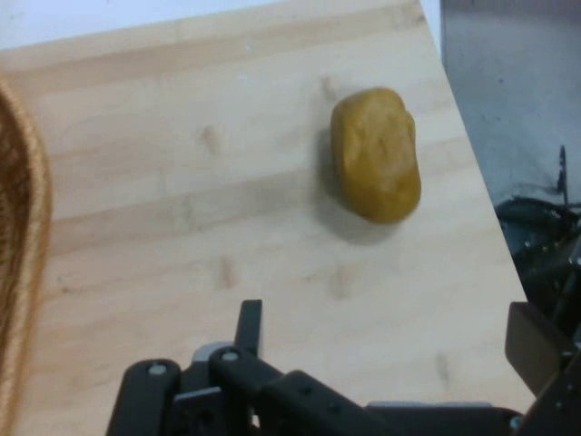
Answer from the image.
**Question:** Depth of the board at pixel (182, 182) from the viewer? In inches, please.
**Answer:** Approximately 15.3 inches.

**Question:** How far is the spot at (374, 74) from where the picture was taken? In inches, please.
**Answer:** Looks like 16.5 inches.

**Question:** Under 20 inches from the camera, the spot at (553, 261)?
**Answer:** No

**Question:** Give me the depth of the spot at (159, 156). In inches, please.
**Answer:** About 15.4 inches.

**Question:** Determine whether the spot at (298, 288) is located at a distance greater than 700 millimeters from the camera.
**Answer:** No

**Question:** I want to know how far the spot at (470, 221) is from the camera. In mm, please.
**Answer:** It's roughly 393 millimeters from the lens.

